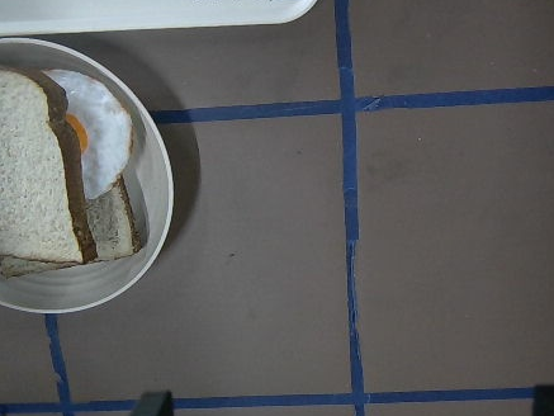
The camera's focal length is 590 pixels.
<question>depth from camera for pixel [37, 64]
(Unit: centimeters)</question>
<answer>The camera is 42.3 centimeters from pixel [37, 64].</answer>
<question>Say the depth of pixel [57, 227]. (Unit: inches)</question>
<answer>Somewhere near 16.3 inches.</answer>
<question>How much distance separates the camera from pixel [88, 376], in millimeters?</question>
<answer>Roughly 497 millimeters.</answer>
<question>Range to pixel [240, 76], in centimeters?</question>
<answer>Pixel [240, 76] sits about 41.8 centimeters away.</answer>
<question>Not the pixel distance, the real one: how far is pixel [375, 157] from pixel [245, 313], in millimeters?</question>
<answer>160 millimeters</answer>
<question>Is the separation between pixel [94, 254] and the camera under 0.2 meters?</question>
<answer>Nope</answer>
